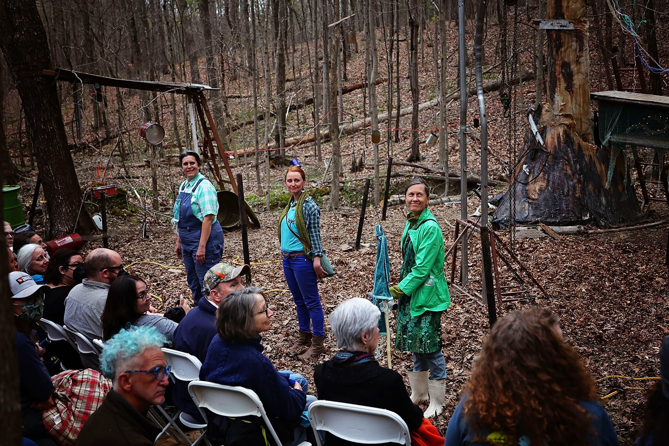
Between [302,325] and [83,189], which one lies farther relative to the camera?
[83,189]

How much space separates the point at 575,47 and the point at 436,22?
8783mm

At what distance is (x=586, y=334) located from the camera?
16.8 feet

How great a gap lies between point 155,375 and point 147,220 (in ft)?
30.6

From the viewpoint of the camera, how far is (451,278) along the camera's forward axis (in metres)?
6.22

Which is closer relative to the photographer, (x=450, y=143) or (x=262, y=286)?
(x=262, y=286)

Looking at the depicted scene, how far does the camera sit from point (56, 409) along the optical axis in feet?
9.86

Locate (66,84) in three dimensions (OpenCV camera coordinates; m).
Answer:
(-11.29, -5.82, 21.34)

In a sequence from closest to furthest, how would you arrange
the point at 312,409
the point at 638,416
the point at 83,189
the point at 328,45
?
the point at 312,409 → the point at 638,416 → the point at 83,189 → the point at 328,45

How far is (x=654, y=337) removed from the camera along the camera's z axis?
492 cm

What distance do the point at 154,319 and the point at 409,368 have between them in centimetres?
238

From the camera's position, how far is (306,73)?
26.2 meters

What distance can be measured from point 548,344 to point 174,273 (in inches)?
275

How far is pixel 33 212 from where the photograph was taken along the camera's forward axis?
9.64m

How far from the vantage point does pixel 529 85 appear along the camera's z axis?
18172 millimetres

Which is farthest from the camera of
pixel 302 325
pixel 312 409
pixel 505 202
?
pixel 505 202

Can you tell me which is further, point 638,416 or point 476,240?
point 476,240

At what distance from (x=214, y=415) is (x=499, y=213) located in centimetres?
698

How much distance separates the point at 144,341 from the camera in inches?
96.0

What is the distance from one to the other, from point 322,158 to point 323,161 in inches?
15.7

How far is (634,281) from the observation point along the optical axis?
6.19 meters

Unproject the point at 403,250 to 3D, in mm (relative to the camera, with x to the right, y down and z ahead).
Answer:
(553, 222, 4074)

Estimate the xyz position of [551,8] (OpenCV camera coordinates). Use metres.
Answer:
(3.56, -3.53, 8.34)
